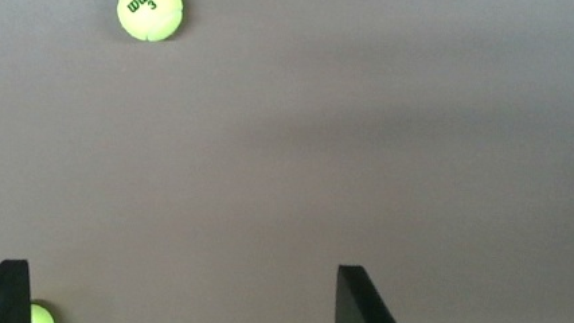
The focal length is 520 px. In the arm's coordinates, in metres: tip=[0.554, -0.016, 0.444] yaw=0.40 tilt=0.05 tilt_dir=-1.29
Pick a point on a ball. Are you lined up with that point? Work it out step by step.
Ball: at (151, 3)
Spot straight below the gripper: (210, 97)
Error right in the image ≈ -0.058 m
Error up in the image ≈ 0.107 m
Image right, in the arm's axes = (cos(yaw), sin(yaw)) = (cos(0.40), sin(0.40)) = (0.921, 0.389)
Image up, in the arm's axes = (-sin(yaw), cos(yaw)) = (-0.389, 0.921)
Move = error right * image right + error up * image up = -0.058 * (0.921, 0.389) + 0.107 * (-0.389, 0.921) = (-0.095, 0.076) m
Target = tip + move = (0.554, -0.016) + (-0.095, 0.076) = (0.459, 0.060) m
Length of the move = sqrt((-0.095)^2 + 0.076^2) = 0.122 m
Lined up (within 0.02 m)? 0.122 >= 0.02, so no
